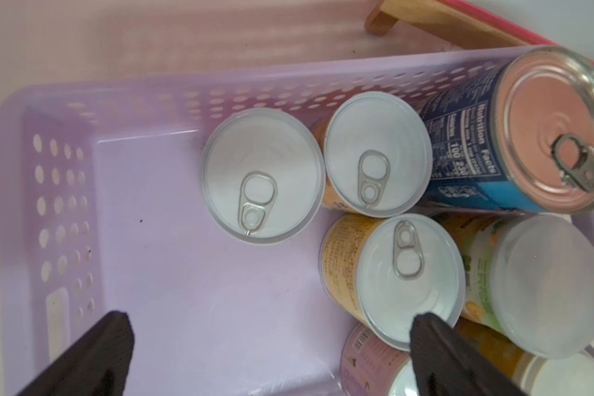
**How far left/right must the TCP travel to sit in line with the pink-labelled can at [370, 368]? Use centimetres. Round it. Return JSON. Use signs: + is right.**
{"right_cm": 7}

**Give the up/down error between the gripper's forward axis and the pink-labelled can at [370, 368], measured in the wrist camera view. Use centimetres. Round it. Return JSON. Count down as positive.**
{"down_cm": 12}

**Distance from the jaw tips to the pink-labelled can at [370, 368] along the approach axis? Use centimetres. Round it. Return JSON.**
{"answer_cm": 6}

